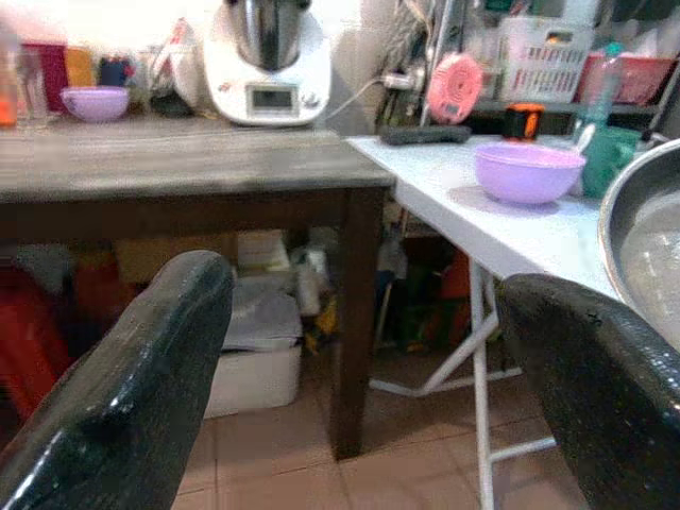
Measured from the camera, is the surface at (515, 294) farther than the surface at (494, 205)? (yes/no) No.
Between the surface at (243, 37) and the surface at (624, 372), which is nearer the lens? The surface at (624, 372) is the nearer one.
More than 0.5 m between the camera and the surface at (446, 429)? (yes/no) Yes.
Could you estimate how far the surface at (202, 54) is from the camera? About 0.959 m.
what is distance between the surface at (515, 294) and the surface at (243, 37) Roughly 1.013 m.
